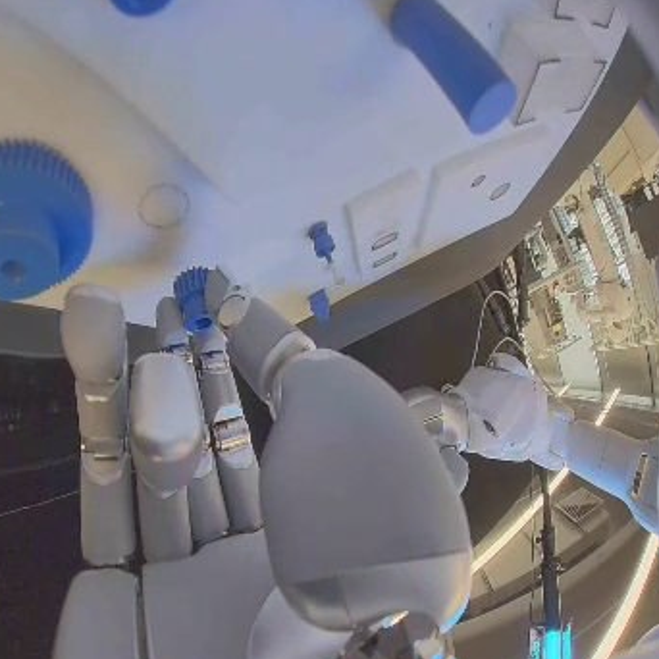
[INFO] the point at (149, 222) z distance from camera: 10.2 cm.
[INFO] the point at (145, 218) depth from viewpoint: 9.9 cm.
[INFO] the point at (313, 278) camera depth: 25.5 cm.
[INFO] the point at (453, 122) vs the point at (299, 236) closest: The point at (453, 122).
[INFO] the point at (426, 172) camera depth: 17.0 cm.
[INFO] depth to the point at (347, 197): 16.4 cm.
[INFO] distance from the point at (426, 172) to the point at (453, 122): 4.0 cm.
